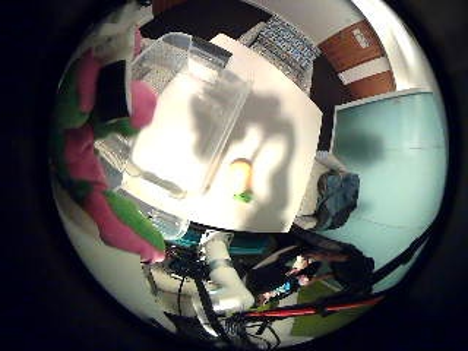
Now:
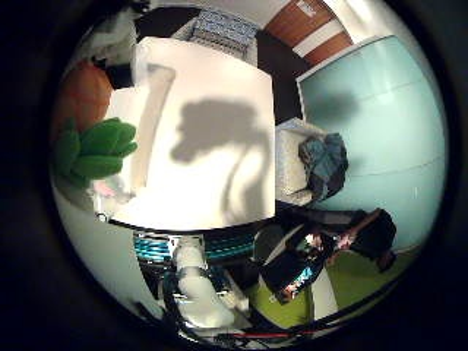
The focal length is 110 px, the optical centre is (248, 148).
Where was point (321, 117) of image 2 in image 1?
[346, 154]
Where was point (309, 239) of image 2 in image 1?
[299, 259]
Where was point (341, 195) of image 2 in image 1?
[340, 231]
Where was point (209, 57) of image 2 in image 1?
[281, 84]
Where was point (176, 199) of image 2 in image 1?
[229, 204]
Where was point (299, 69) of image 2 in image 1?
[340, 97]
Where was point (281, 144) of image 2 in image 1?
hidden
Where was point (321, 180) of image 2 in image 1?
[328, 212]
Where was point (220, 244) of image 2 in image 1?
[238, 243]
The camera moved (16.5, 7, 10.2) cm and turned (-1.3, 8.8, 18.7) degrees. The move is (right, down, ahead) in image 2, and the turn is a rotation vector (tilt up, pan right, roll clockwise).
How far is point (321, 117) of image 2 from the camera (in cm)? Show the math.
In image 1: (346, 154)
Lens distortion: too large to triangulate
Estimated depth ≈ 191.1 cm
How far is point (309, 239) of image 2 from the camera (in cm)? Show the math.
In image 1: (299, 259)
Lens distortion: too large to triangulate
Estimated depth ≈ 77.9 cm
